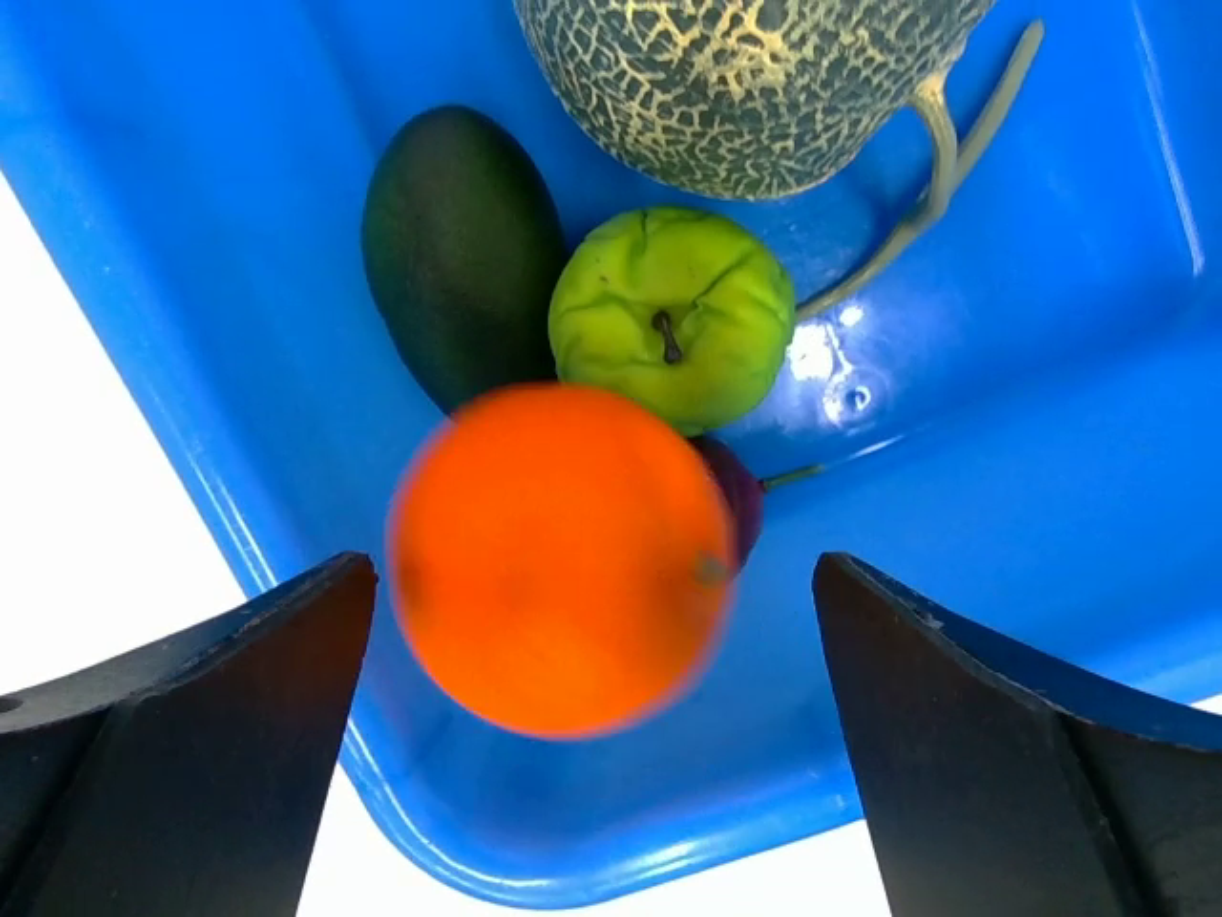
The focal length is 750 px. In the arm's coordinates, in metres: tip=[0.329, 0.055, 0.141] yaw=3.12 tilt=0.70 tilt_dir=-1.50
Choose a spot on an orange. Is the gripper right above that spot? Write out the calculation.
Orange: at (562, 533)
Going straight down, the gripper lands at: (592, 566)
Gap right in the image ~ -0.005 m
Gap up in the image ~ 0.008 m
Image right, in the arm's axes = (cos(yaw), sin(yaw)) = (cos(3.12), sin(3.12)) = (-1.000, 0.022)
Image up, in the arm's axes = (-sin(yaw), cos(yaw)) = (-0.022, -1.000)
Move = gap right * image right + gap up * image up = -0.005 * (-1.000, 0.022) + 0.008 * (-0.022, -1.000) = (0.005, -0.008) m
Target = tip + move = (0.329, 0.055) + (0.005, -0.008) = (0.334, 0.047) m
Length of the move = sqrt(0.005**2 + (-0.008)**2) = 0.009 m
Lined up (within 0.02 m)? 0.009 < 0.02, so yes
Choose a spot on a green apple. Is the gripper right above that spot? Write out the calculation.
Green apple: at (673, 304)
Going straight down, the gripper lands at: (592, 566)
Gap right in the image ~ 0.016 m
Gap up in the image ~ 0.053 m
Image right, in the arm's axes = (cos(yaw), sin(yaw)) = (cos(3.12), sin(3.12)) = (-1.000, 0.022)
Image up, in the arm's axes = (-sin(yaw), cos(yaw)) = (-0.022, -1.000)
Move = gap right * image right + gap up * image up = 0.016 * (-1.000, 0.022) + 0.053 * (-0.022, -1.000) = (-0.017, -0.053) m
Target = tip + move = (0.329, 0.055) + (-0.017, -0.053) = (0.312, 0.002) m
Length of the move = sqrt((-0.017)**2 + (-0.053)**2) = 0.056 m
Lined up (within 0.02 m)? 0.056 >= 0.02, so no
